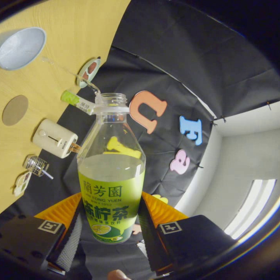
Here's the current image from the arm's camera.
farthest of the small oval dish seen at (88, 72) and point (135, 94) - Point (135, 94).
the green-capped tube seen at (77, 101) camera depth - 17.5 inches.
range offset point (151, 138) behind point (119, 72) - 7.7 inches.
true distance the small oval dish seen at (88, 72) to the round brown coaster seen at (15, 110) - 17.9 inches.
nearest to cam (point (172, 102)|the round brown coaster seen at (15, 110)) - The round brown coaster seen at (15, 110).
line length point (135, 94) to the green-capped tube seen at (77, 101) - 20.5 inches.
